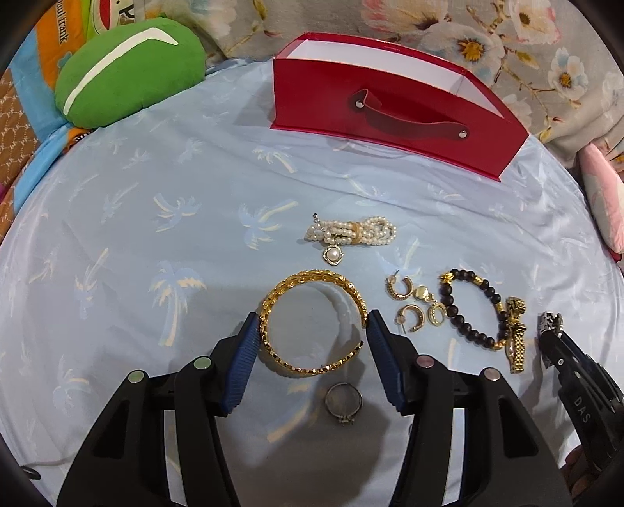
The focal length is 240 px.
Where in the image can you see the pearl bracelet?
[352, 231]

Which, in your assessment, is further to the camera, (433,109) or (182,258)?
(433,109)

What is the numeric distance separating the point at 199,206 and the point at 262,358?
0.128 m

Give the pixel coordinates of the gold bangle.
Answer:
(312, 323)

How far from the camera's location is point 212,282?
0.141 meters

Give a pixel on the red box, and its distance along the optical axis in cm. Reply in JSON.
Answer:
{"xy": [383, 105], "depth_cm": 21.6}

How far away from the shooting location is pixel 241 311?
0.133 metres

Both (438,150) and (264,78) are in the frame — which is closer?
(438,150)

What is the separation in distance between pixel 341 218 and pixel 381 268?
0.049 meters

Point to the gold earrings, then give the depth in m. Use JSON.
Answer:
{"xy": [421, 315], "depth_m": 0.139}

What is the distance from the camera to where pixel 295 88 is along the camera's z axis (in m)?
0.215

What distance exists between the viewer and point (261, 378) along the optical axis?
0.112 m

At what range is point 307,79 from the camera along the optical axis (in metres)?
0.203

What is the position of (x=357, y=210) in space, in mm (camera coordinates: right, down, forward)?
(36, -35, 188)

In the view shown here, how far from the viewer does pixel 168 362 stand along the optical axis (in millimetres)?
109

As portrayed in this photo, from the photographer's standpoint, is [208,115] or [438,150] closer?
[438,150]

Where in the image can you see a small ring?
(343, 402)

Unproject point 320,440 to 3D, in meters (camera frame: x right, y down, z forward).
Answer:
(0.004, 0.096, 0.095)

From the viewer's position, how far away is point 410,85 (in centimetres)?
18.8

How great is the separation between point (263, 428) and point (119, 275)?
142mm

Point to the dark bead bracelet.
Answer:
[473, 309]

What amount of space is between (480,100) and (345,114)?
28.5cm

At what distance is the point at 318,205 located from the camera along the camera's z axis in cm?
18.7
